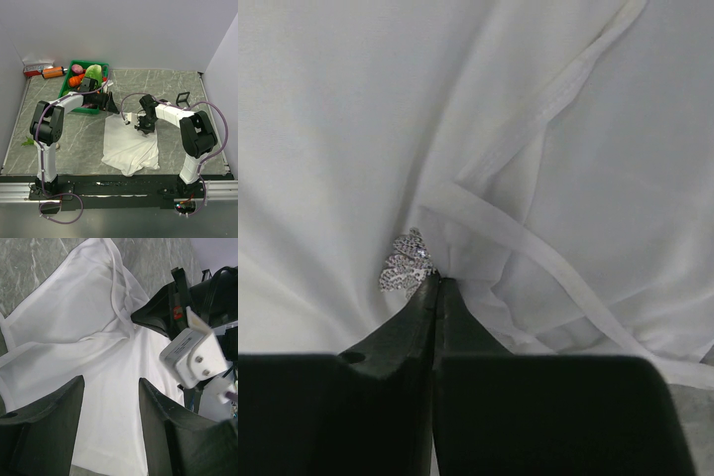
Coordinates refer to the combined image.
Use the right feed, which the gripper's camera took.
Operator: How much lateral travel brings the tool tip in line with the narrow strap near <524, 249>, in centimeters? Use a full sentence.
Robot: Compared with the fingertips, the narrow strap near <524, 249> sits off to the side by 3.2 centimeters right.
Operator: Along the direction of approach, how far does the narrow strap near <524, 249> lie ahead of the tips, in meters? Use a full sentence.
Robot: The along-axis distance from the fingertips to the narrow strap near <524, 249> works out to 0.009 meters.
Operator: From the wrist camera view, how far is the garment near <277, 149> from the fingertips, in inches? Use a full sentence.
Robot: Measured from the fingertips, the garment near <277, 149> is 2.9 inches away.
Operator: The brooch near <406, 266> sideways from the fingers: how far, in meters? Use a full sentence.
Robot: Measured sideways from the fingers, the position of the brooch near <406, 266> is 0.012 meters left.
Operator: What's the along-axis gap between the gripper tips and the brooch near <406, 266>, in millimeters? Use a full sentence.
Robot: The along-axis distance from the fingertips to the brooch near <406, 266> works out to 6 millimeters.
